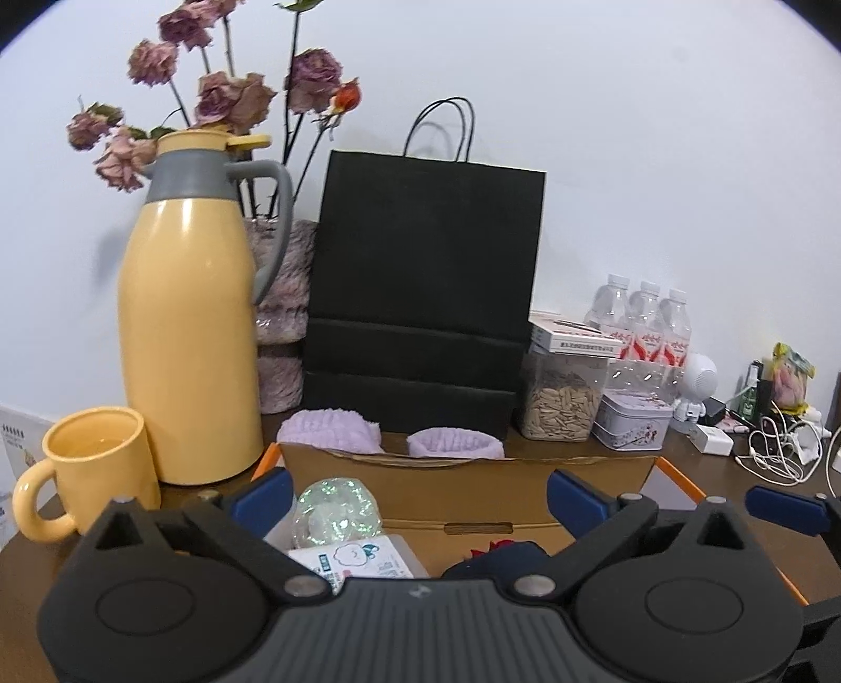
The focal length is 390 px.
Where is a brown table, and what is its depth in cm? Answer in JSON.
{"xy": [698, 462], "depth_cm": 44.0}
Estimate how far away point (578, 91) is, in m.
0.434
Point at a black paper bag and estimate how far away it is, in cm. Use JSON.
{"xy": [426, 293], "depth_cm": 42.4}
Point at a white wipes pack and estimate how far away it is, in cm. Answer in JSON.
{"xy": [362, 559], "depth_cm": 17.8}
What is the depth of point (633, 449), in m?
0.464
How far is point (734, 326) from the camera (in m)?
0.558
